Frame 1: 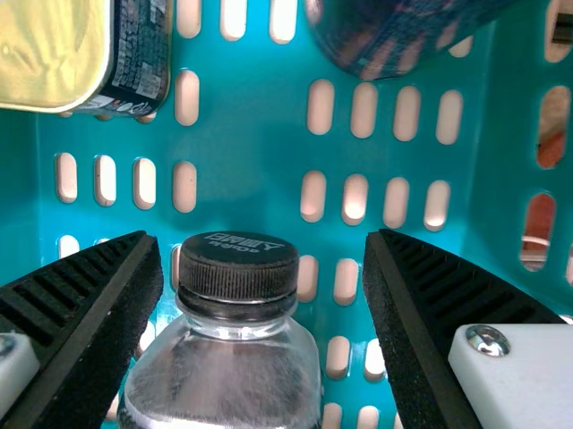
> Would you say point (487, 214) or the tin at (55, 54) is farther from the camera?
point (487, 214)
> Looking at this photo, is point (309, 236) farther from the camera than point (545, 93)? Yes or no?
yes
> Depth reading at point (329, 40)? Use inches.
5 in
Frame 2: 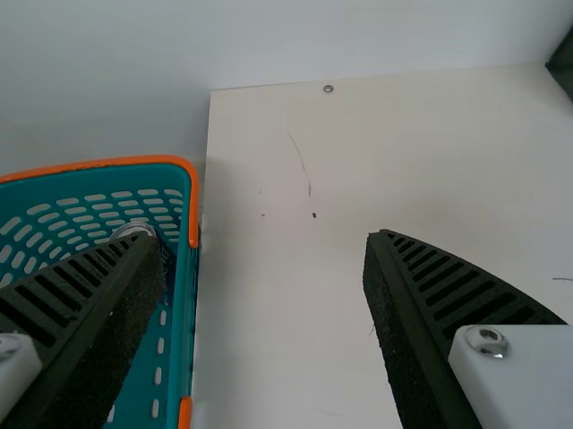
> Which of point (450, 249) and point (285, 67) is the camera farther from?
point (285, 67)
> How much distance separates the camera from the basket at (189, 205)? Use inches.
13 in
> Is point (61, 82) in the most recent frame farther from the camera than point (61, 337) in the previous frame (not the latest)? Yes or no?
yes
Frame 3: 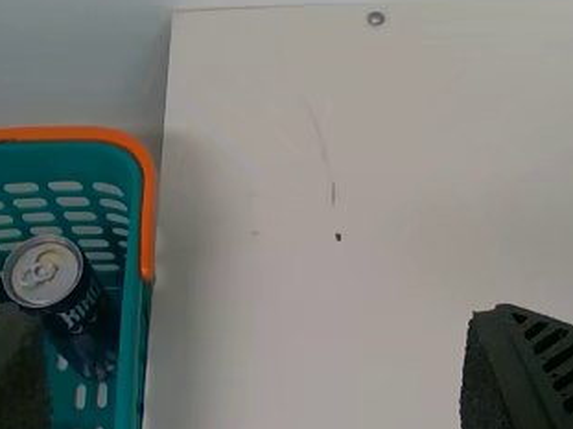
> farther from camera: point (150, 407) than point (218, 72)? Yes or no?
no
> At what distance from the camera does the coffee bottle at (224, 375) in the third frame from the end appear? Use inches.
4 in
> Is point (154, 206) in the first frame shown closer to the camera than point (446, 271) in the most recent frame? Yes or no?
yes
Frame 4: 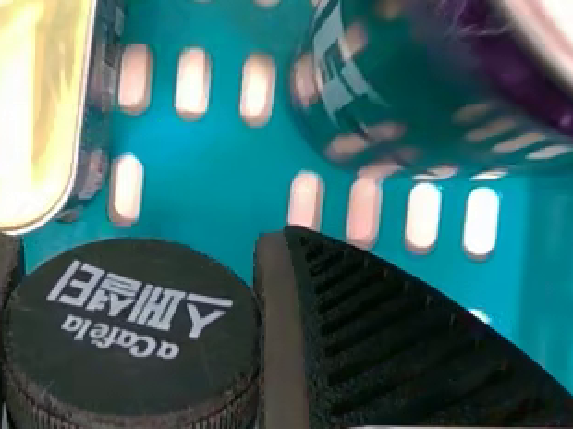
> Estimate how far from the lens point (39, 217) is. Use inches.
7 in
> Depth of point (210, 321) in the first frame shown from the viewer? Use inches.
4 in
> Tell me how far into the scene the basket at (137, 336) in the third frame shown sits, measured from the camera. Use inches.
16 in
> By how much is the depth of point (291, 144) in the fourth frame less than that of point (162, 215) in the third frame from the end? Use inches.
10 in
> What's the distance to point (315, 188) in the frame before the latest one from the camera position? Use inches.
21 in
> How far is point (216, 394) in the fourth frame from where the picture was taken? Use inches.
4 in
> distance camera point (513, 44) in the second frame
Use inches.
19 in
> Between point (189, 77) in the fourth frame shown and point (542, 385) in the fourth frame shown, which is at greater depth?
point (189, 77) in the fourth frame shown
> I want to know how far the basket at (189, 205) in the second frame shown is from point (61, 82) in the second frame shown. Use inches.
12 in
